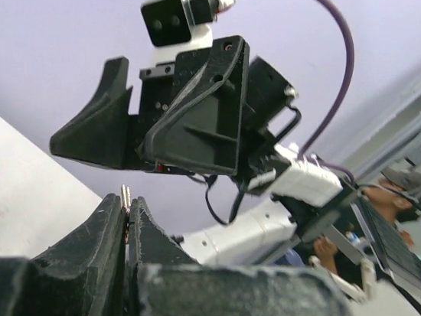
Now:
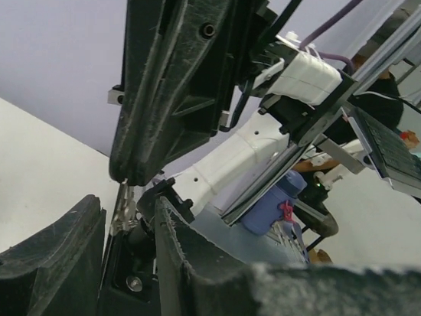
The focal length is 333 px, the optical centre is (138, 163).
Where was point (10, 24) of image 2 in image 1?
[45, 69]
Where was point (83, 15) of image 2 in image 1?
hidden
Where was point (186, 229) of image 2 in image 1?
on the gripper
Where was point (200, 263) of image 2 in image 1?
on the gripper
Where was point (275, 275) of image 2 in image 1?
on the gripper
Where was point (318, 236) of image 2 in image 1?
out of view
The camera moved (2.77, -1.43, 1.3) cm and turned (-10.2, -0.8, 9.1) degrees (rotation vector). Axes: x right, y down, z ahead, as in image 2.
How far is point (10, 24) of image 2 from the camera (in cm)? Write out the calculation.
Match in image 1: (45, 69)
Lens distortion: small
Corrected for the turn = (45, 69) rotated by (10.2, 0.8, -9.1) degrees = (25, 19)
Disparity in x = 25 − 10 = 15 px
Pixels from centre = 25 − 138 = -113 px
Depth = (focal length × move right − pixels from centre × move ahead) ÷ disparity = (333 × 2.77 − (-113) × 1.3) ÷ 15 = (922.41 − (-146.9)) ÷ 15 = 1069.31 ÷ 15 = 71.3 cm
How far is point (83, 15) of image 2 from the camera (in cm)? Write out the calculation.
Match in image 1: hidden, so can't triangulate
Depth by eye ≈ 69.7 cm
